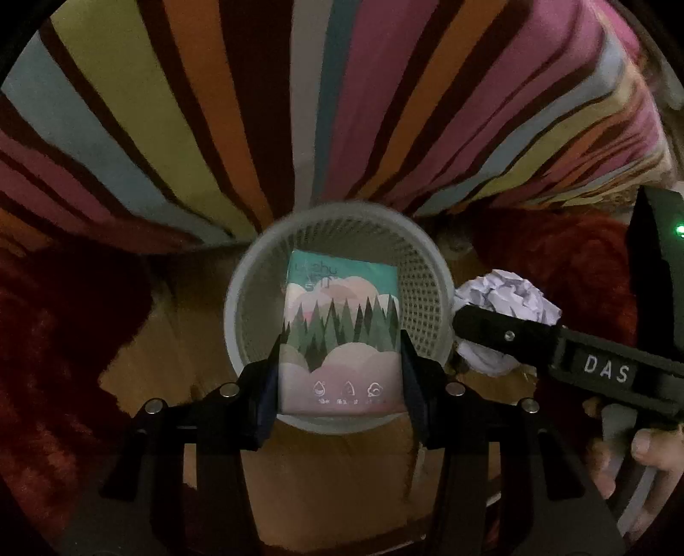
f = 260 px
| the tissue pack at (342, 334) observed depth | 0.10 meters |
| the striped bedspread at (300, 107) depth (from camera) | 0.10 meters |
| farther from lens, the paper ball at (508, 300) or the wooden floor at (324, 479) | The wooden floor |
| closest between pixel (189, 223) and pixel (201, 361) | Pixel (189, 223) |
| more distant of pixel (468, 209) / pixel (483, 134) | Pixel (468, 209) |
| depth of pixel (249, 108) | 0.09 meters |
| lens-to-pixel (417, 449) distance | 0.54 meters |
